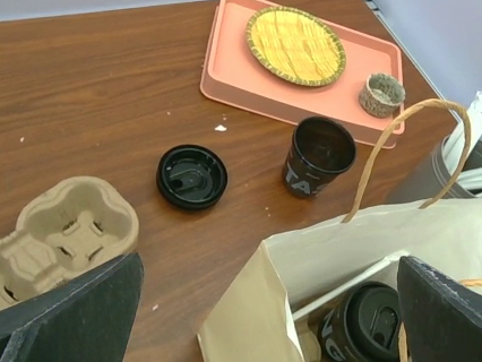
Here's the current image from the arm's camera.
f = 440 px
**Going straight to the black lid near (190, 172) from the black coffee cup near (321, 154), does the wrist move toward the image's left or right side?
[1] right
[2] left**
[2] left

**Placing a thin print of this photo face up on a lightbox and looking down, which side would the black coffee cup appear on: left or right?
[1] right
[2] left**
[1] right

